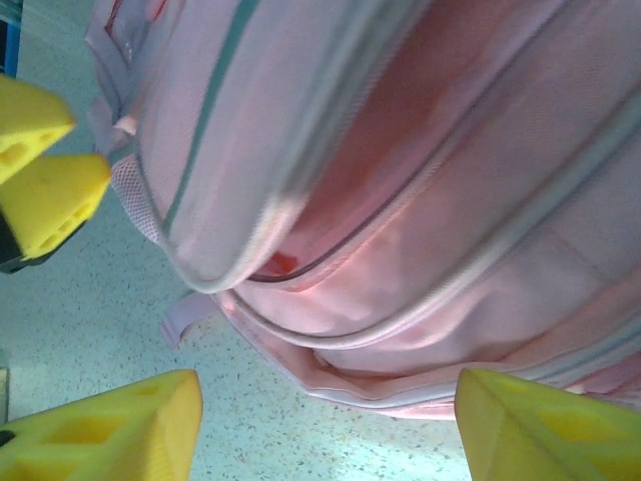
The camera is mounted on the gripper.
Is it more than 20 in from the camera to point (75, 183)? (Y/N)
N.
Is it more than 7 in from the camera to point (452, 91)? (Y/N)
N.
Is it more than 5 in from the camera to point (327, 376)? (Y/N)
Y.
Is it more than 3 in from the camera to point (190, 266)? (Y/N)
Y.
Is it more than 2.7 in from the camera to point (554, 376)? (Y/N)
Y.
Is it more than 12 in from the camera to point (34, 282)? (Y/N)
Y.
